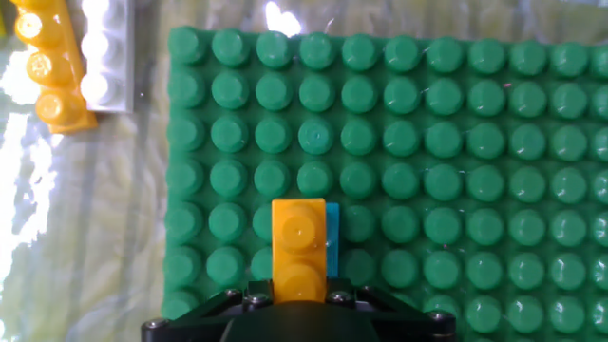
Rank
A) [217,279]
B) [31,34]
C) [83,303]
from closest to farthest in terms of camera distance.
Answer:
[217,279]
[31,34]
[83,303]

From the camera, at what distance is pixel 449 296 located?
31.3 centimetres

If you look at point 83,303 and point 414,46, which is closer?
point 414,46

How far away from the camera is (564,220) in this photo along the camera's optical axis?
31.5cm

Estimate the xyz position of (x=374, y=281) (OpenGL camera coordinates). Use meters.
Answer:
(0.049, -0.083, -0.313)

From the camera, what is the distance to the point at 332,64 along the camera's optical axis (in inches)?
12.52

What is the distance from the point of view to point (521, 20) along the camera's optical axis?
1.266ft

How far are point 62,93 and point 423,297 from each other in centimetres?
31.5

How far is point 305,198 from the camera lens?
31.5cm

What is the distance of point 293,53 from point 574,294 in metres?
0.273

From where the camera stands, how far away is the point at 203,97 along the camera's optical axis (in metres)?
0.312

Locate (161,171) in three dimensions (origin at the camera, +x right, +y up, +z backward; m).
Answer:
(-0.124, -0.004, -0.368)

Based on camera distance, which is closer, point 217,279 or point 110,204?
point 217,279

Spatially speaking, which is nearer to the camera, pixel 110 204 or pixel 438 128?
pixel 438 128

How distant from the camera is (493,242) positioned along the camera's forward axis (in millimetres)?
312

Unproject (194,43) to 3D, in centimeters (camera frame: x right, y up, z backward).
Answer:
(-8.1, 8.8, -30.8)

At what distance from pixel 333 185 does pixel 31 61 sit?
25.0 centimetres

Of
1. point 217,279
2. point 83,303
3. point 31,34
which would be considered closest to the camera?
point 217,279

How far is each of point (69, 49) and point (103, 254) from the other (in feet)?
0.559

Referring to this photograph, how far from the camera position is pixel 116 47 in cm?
34.4

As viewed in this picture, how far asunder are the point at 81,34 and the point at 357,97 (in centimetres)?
24.4

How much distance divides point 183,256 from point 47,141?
167 mm

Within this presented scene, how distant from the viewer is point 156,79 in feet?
1.214
